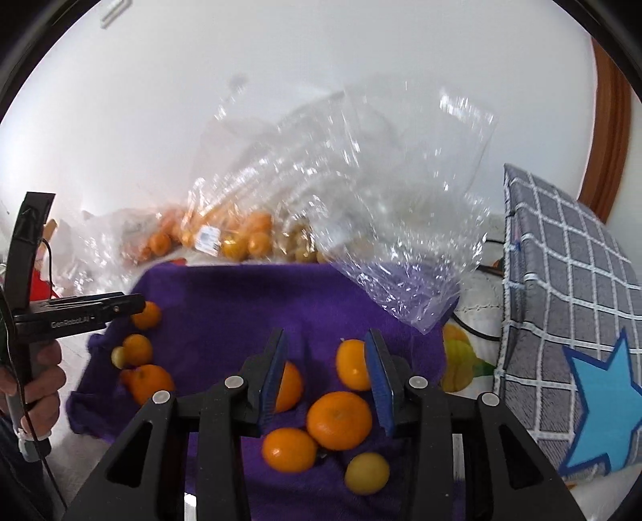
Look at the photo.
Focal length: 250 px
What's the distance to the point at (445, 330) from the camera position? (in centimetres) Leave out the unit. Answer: 19.9
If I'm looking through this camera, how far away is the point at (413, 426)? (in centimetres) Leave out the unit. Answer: 6.0
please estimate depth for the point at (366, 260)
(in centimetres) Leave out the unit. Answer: 21.5
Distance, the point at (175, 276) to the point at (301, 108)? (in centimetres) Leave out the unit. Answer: 26.7
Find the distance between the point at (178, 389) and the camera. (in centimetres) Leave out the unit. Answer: 17.5
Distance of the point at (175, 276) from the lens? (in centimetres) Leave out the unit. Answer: 25.8
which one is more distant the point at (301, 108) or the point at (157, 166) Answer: point at (157, 166)
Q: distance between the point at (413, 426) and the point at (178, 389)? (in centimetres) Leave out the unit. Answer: 20.5
